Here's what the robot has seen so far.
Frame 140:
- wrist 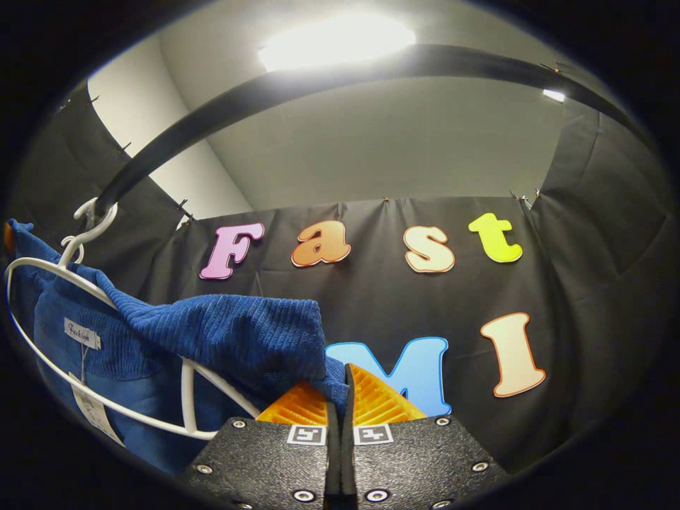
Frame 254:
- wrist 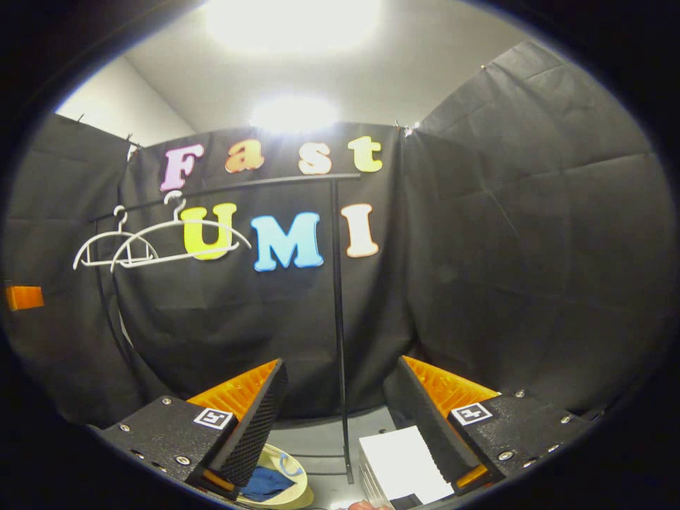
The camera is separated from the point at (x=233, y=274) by 105.4 cm.
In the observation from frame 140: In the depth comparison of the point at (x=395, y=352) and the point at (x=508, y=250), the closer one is the point at (x=395, y=352).
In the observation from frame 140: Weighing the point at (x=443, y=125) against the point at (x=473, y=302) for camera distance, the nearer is the point at (x=473, y=302).
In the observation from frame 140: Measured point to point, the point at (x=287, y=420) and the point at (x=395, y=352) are 57.7 cm apart.
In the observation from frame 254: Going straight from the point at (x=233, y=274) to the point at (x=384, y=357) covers 96.3 cm.
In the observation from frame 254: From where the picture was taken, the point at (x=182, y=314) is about 93.2 cm away.
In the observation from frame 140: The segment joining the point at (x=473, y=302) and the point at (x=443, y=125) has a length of 180.0 cm.
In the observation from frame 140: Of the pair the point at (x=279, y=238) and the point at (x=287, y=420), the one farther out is the point at (x=279, y=238).
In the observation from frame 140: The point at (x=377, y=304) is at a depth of 68.1 cm.
